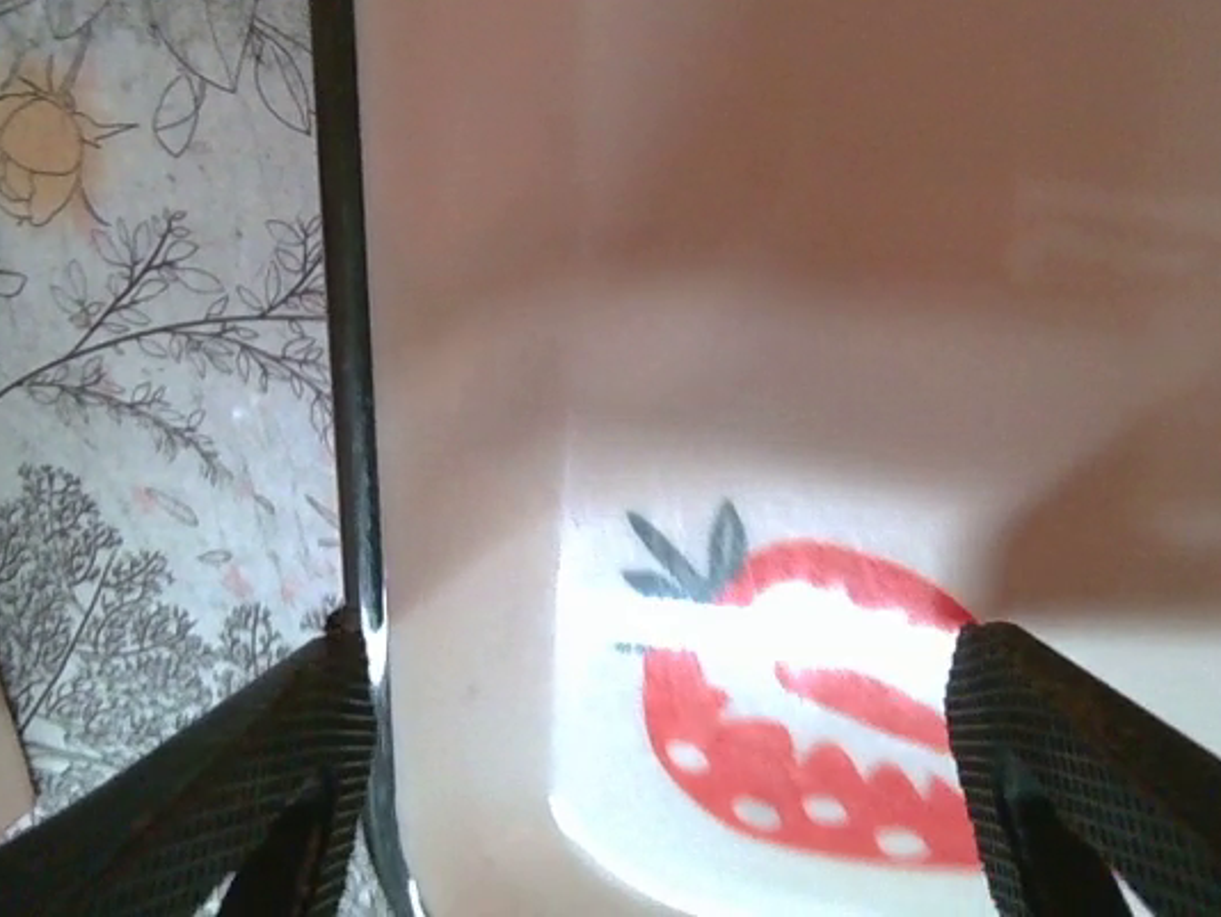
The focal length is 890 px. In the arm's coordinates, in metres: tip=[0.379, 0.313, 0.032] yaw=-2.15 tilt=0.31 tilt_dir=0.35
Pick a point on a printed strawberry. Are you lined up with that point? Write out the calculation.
Printed strawberry: at (826, 714)
Spot straight below the gripper: (693, 600)
Offset right in the image ≈ 0.017 m
Offset up in the image ≈ -0.015 m
Image right, in the arm's axes = (cos(yaw), sin(yaw)) = (cos(-2.15), sin(-2.15)) = (-0.547, -0.837)
Image up, in the arm's axes = (-sin(yaw), cos(yaw)) = (0.837, -0.547)
Move = offset right × image right + offset up × image up = 0.017 × (-0.547, -0.837) + (-0.015) × (0.837, -0.547) = (-0.022, -0.006) m
Target = tip + move = (0.379, 0.313) + (-0.022, -0.006) = (0.357, 0.307) m
Distance to move = √((-0.022)² + (-0.006)²) = 0.023 m
Lined up (within 0.02 m)? 0.023 ≥ 0.02, so no
